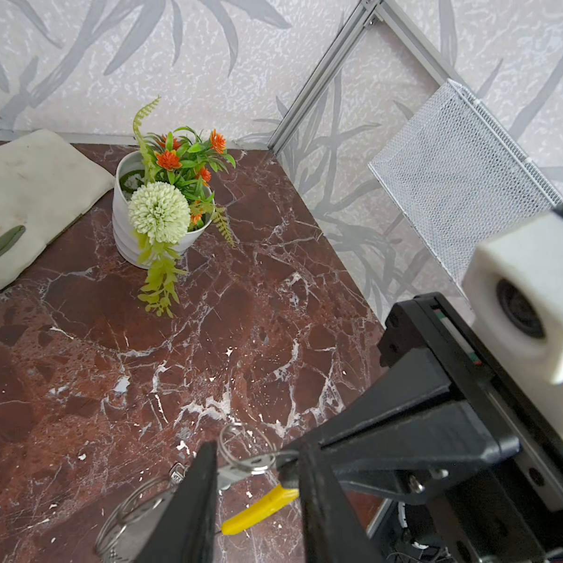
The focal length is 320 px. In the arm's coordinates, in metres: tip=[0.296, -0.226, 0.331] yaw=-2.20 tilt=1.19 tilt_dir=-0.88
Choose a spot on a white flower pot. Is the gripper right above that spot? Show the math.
White flower pot: at (127, 249)
Where the gripper would land: (86, 519)
Offset right in the image ≈ -0.037 m (as if seen from straight overhead; perspective puts the point's pixel right of the landing spot)
Offset up in the image ≈ 0.281 m
Image right, in the arm's axes = (cos(yaw), sin(yaw)) = (cos(-2.20), sin(-2.20)) = (-0.589, -0.808)
Image up, in the arm's axes = (-sin(yaw), cos(yaw)) = (0.808, -0.589)
Move = offset right × image right + offset up × image up = -0.037 × (-0.589, -0.808) + 0.281 × (0.808, -0.589) = (0.249, -0.136) m
Target = tip + move = (0.296, -0.226) + (0.249, -0.136) = (0.545, -0.362) m
Distance to move = √(0.249² + (-0.136)²) = 0.284 m
Lined up (within 0.02 m)? 0.284 ≥ 0.02, so no
